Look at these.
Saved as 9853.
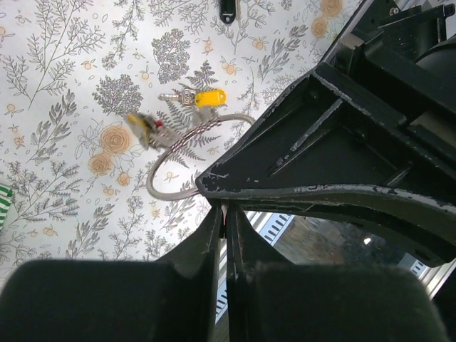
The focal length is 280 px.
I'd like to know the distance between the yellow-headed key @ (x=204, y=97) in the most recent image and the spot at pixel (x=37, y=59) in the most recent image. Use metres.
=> 0.21 m.
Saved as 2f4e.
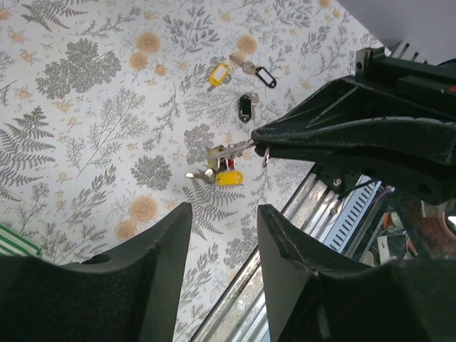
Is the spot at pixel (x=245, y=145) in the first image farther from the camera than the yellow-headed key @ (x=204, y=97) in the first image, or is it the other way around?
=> The yellow-headed key @ (x=204, y=97) in the first image.
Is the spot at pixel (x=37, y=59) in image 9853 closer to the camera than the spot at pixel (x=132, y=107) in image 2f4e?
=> Yep.
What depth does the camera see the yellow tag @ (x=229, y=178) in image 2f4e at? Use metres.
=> 0.46 m.
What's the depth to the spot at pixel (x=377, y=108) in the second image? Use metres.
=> 0.17 m.
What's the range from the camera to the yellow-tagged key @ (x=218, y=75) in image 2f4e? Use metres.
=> 0.49 m.
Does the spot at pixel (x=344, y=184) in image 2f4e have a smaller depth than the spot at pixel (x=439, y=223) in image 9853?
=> Nope.
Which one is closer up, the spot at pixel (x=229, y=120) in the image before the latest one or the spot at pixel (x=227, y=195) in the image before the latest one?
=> The spot at pixel (x=227, y=195) in the image before the latest one.
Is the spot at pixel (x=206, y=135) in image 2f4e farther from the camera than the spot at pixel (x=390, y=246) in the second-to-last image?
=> Nope.
